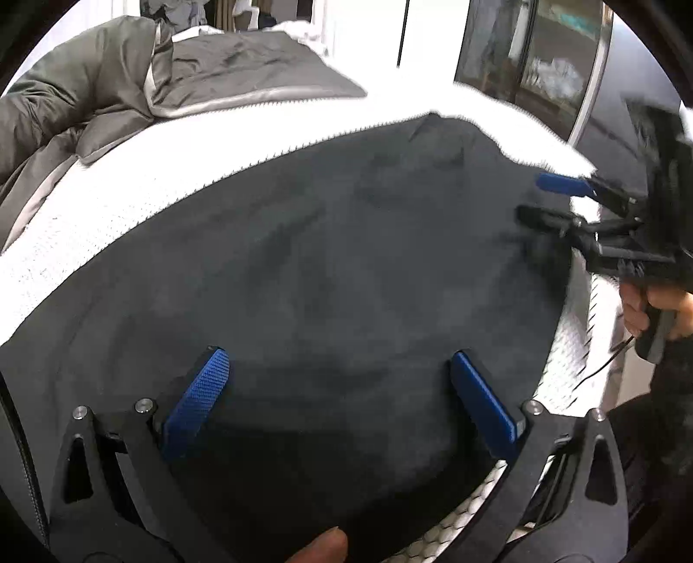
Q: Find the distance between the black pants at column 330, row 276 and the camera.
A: About 0.169 metres.
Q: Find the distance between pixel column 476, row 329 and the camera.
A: About 0.148 metres.
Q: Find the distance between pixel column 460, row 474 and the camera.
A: About 0.096 metres.
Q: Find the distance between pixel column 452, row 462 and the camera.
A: About 0.101 metres.
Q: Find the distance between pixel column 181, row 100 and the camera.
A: About 0.381 metres.
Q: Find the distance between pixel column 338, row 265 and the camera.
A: About 0.175 metres.
